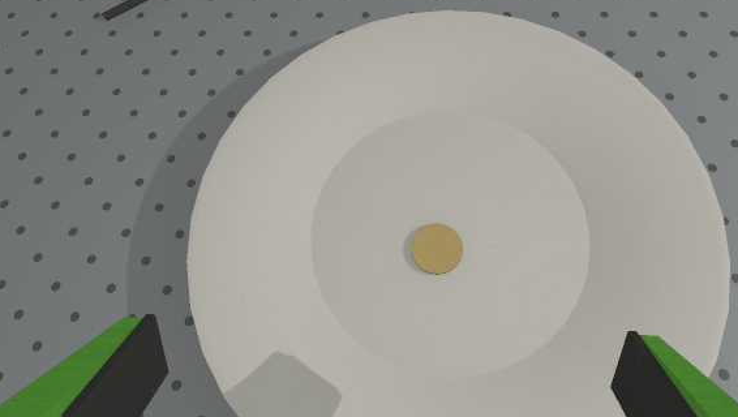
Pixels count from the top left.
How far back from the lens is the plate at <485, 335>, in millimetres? Roughly 151 millimetres from the viewpoint.
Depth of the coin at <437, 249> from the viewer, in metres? Around 0.162 metres.
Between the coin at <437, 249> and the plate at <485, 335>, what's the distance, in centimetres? approx 3.4 centimetres
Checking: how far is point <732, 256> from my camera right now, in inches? About 6.1 inches.
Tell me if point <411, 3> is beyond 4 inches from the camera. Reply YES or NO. YES.
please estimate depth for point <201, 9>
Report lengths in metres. 0.225 metres.
